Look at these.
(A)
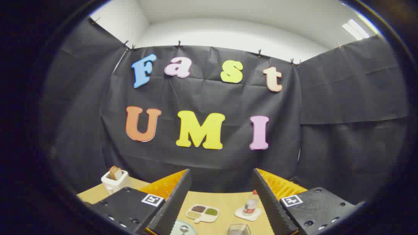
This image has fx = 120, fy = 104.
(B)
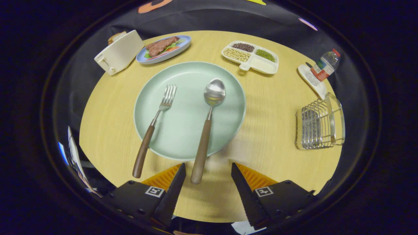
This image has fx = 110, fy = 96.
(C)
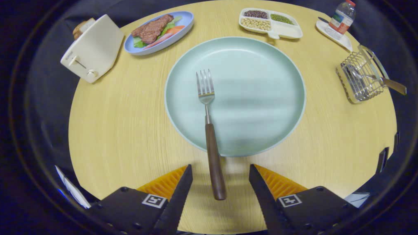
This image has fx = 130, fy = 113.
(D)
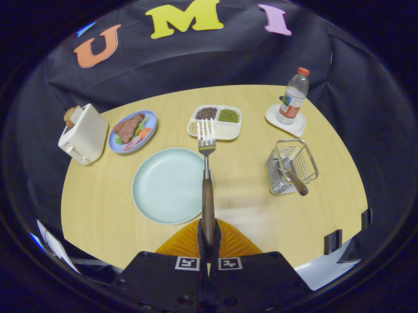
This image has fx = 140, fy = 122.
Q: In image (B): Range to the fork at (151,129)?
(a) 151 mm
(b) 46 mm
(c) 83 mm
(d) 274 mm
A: a
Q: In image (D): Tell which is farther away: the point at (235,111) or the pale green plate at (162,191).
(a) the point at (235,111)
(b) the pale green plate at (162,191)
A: a
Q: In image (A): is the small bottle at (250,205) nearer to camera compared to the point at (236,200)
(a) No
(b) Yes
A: b
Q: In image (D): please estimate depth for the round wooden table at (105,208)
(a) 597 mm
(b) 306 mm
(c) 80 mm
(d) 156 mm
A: b
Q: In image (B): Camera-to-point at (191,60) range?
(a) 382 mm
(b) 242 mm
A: b
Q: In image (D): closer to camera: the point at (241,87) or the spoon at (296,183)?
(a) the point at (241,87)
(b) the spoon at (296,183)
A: b
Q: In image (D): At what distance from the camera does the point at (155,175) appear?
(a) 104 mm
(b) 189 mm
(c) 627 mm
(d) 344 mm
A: d
